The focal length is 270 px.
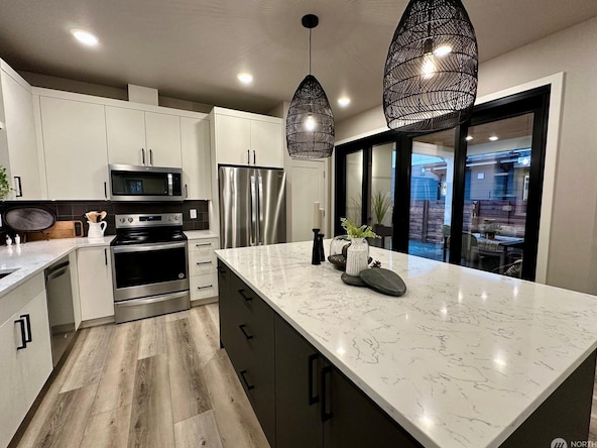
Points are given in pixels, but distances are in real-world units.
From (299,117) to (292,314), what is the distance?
1.37 metres

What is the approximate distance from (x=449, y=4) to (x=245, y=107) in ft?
11.3

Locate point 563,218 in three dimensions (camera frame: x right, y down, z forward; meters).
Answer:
(2.14, -0.05, 2.12)

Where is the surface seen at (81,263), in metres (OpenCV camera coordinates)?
(-2.11, 0.39, 2.72)

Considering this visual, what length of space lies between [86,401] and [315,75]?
134 inches

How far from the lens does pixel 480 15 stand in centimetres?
195

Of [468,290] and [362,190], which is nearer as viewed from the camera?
[468,290]

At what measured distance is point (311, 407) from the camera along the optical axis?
3.11 feet

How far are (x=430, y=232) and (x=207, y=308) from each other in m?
2.94

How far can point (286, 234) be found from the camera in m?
3.93

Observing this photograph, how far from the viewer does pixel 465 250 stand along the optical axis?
2.91m

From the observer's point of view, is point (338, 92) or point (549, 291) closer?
point (549, 291)

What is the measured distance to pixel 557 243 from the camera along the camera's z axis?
7.08 ft

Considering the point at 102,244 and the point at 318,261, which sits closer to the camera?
the point at 318,261

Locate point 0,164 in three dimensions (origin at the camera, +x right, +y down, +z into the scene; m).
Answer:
(-2.42, -0.48, 2.29)

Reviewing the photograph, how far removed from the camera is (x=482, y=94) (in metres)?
2.62

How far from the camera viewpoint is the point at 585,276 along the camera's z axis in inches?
79.6

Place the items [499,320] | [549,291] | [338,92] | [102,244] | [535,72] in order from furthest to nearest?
[338,92] > [102,244] > [535,72] > [549,291] > [499,320]

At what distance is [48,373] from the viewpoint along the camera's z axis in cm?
189

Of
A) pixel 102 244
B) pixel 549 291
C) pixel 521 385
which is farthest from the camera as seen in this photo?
pixel 102 244

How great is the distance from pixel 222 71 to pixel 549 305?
3.20 metres

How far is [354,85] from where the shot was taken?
320 cm

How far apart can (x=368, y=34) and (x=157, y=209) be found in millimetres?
3063
